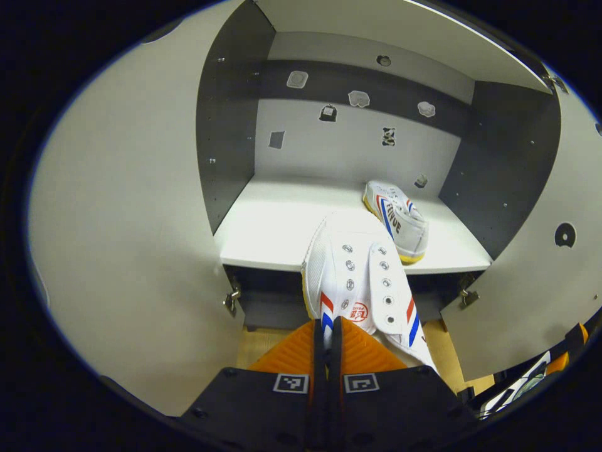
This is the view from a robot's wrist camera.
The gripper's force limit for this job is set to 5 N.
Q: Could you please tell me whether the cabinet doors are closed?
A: No, the cabinet doors are open.
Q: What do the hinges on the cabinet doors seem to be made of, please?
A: The hinges seem to be made of metal.
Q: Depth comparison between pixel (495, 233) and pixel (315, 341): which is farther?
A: pixel (495, 233)
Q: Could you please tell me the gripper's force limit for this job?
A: The gripper's force limit is 5 N.
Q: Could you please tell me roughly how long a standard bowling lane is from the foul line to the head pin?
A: About 18 metres (60 feet)
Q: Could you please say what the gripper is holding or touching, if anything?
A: A white shoe
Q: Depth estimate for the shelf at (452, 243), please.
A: around 31.1 centimetres
